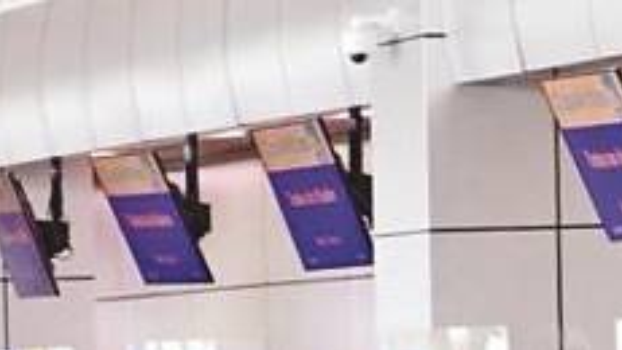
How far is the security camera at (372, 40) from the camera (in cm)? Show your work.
Edges: (341, 48), (403, 14)
Actual span ≈ 33.4 cm
Apparent span = √((403 - 341)² + (48 - 14)²) = 71 px
Focal length ≈ 3920 px
Distance = focal length × actual span / apparent span = 3920 × 33.4 / 71 = 1844.1 cm
